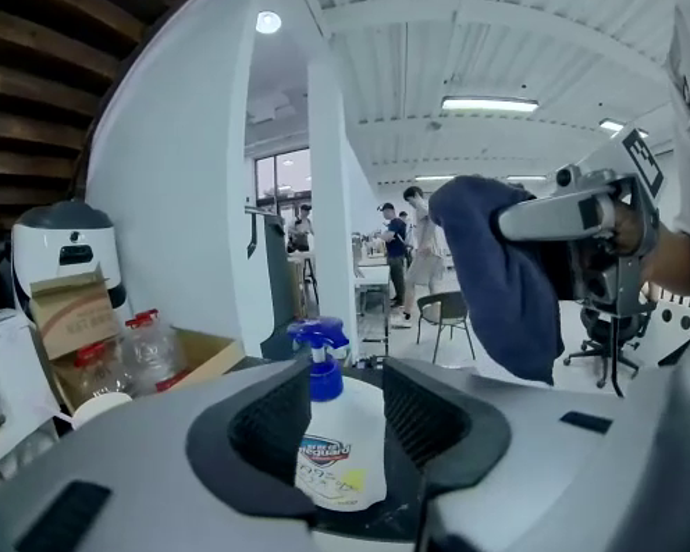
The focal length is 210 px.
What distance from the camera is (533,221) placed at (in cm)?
10.2

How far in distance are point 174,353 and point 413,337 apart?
7.250 ft

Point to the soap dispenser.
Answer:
(338, 440)

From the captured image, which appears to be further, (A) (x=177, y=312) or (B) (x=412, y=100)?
(B) (x=412, y=100)

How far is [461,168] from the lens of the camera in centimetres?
368.6

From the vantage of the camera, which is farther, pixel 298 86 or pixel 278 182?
pixel 278 182

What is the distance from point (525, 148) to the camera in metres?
2.945

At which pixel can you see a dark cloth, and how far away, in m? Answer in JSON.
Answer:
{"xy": [502, 273], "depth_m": 0.124}

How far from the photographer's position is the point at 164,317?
82.6 centimetres

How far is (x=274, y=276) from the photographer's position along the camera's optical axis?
1.331 m

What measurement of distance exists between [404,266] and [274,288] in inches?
90.04

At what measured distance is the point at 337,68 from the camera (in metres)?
1.280

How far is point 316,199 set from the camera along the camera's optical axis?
4.652 feet

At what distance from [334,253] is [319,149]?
2.527ft

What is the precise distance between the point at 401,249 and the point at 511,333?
3035 millimetres

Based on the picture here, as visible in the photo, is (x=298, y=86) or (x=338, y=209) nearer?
(x=338, y=209)

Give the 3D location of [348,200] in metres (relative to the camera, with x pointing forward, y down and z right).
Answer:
(1.498, -0.558, 0.025)

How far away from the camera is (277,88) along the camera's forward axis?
2.385m

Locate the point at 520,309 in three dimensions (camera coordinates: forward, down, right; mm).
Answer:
(119, 25, 120)
